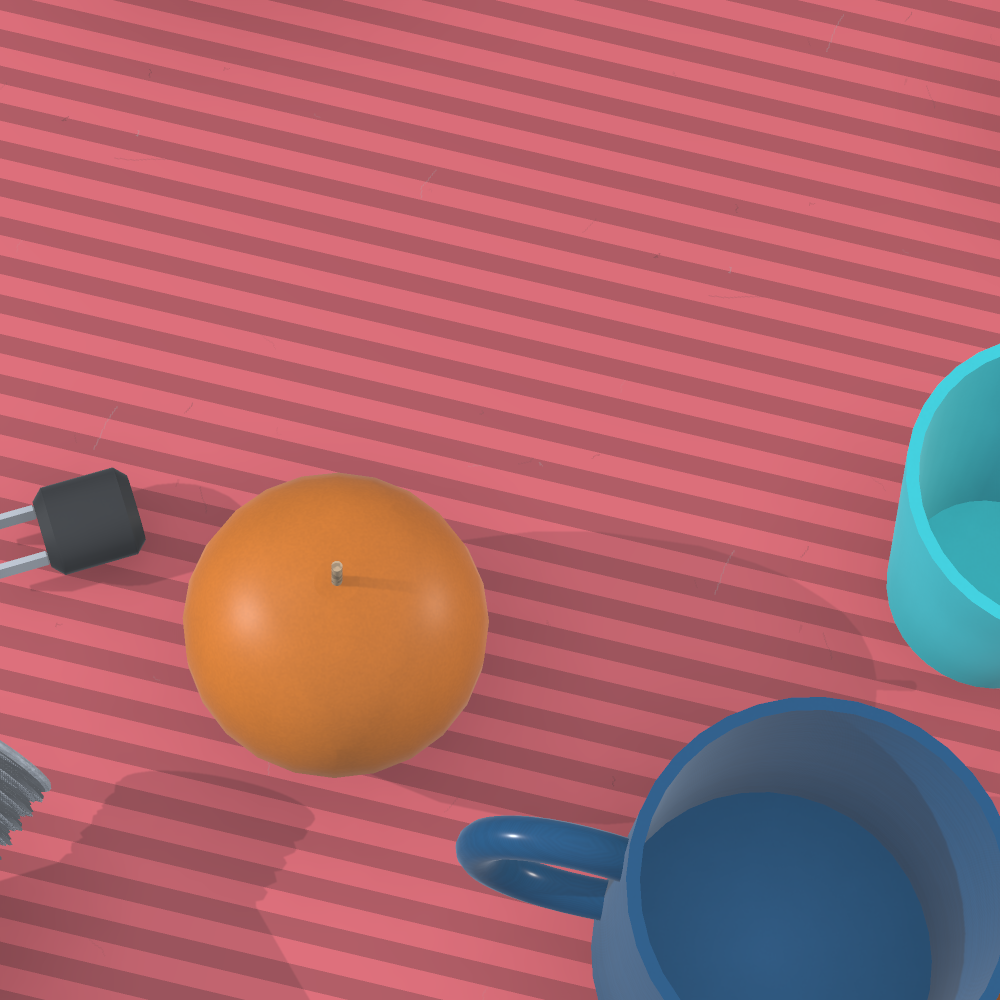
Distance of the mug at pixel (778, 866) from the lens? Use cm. 63.3 centimetres
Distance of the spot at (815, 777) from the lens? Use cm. 62.1 centimetres
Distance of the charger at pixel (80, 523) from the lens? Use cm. 63.7 centimetres
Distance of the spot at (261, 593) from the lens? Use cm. 58.6 centimetres
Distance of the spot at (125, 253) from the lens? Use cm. 68.4 centimetres
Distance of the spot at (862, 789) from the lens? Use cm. 61.5 centimetres
